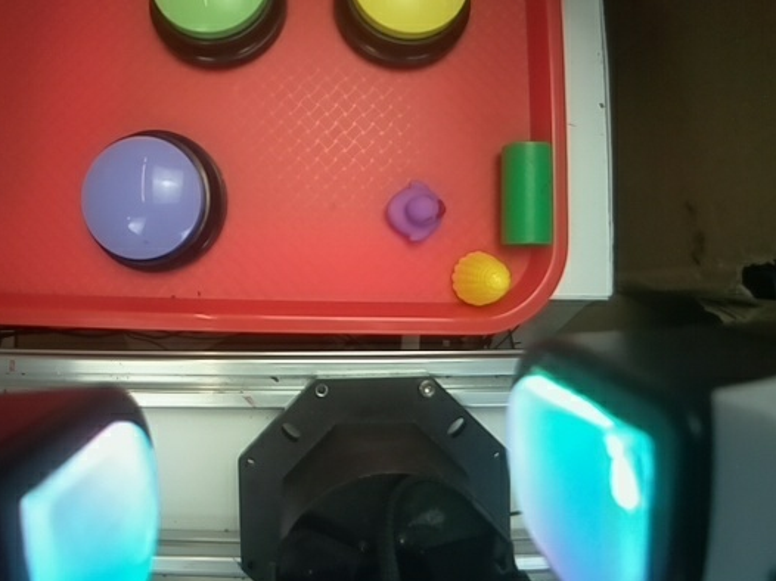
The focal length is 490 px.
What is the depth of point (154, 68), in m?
0.31
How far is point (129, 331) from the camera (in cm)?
29.7
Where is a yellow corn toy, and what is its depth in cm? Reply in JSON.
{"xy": [481, 277], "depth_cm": 28.8}
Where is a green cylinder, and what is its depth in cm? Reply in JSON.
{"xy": [527, 193], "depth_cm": 28.5}
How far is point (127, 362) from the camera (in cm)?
28.4
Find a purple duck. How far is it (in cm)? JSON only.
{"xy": [413, 208], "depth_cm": 28.6}
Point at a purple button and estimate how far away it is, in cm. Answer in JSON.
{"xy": [148, 199], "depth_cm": 27.4}
